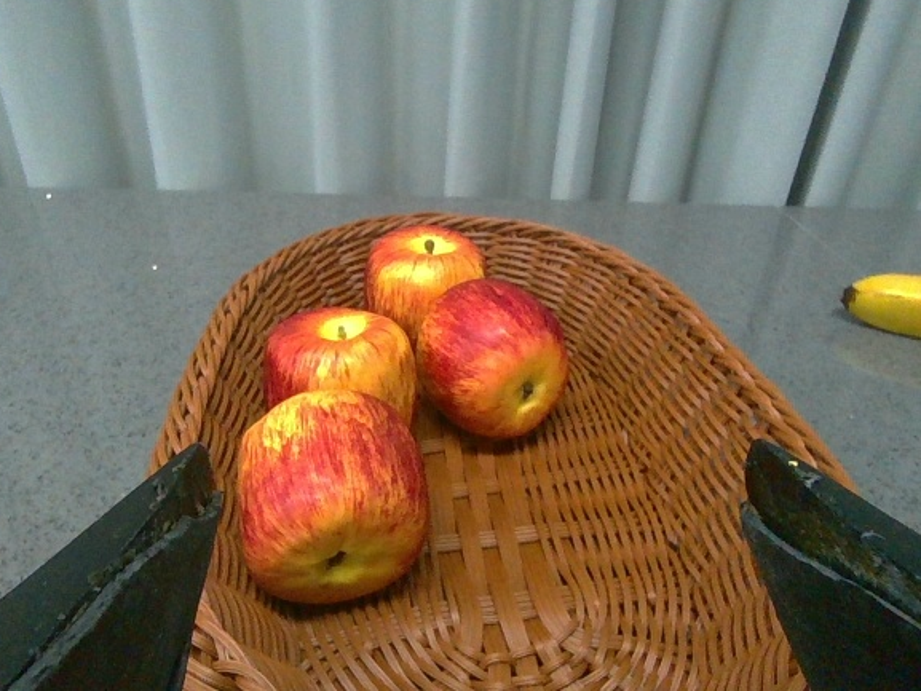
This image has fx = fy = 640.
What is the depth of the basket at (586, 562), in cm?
22.9
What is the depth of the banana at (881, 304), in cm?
43.1
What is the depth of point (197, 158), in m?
0.651
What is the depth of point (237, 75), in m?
0.637
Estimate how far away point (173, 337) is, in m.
0.412
